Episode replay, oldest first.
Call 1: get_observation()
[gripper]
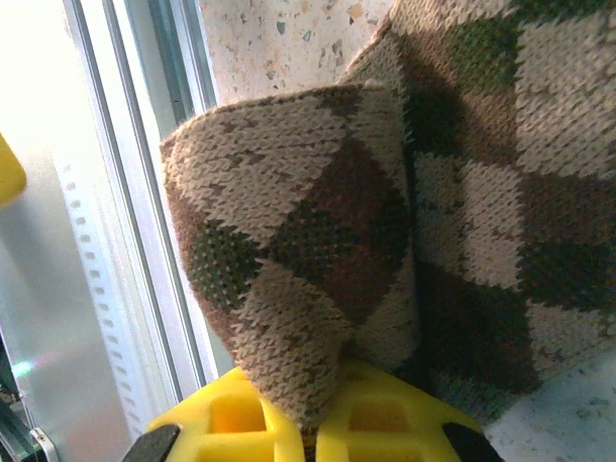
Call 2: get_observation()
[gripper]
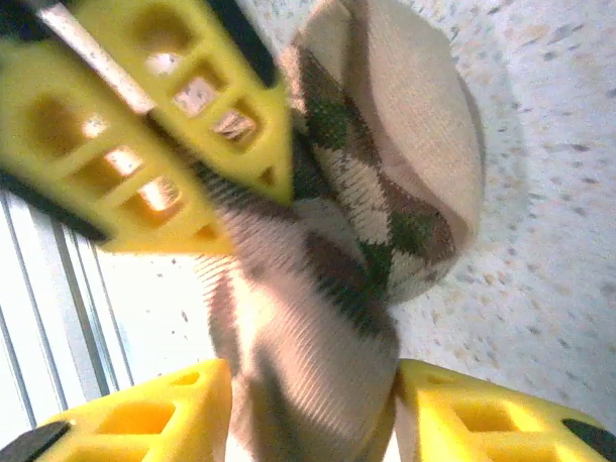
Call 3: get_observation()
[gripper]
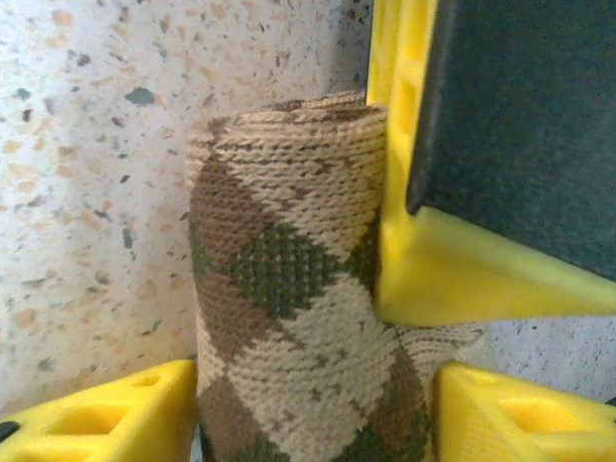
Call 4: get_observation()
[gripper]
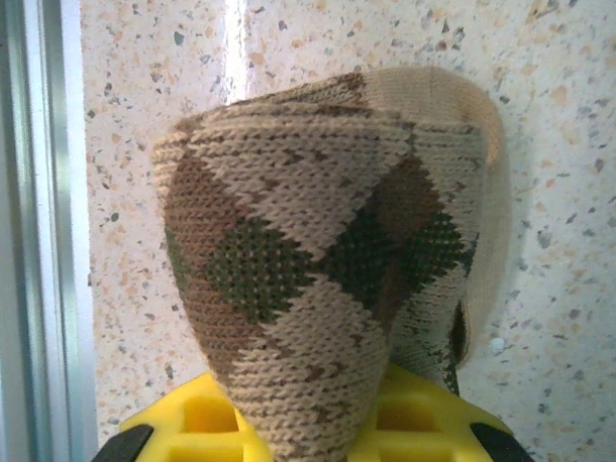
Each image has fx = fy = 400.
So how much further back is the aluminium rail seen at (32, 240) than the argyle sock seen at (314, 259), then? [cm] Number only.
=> 8.8
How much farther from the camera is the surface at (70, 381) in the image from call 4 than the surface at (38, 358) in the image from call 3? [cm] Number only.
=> 7.4
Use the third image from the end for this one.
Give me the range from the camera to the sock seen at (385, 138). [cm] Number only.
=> 10.7
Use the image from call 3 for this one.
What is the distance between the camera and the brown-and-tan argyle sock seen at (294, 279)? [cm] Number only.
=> 6.4
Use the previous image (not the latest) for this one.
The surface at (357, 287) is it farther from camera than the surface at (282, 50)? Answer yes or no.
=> no
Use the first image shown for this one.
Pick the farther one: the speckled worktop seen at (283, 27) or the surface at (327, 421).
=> speckled worktop seen at (283, 27)
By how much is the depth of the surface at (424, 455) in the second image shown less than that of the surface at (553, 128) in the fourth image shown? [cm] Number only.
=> 2.4
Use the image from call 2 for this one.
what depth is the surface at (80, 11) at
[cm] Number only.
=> 6.2
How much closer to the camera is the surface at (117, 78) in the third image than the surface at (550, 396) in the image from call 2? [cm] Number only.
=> 4.2
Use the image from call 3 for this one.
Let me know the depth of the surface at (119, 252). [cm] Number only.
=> 8.1
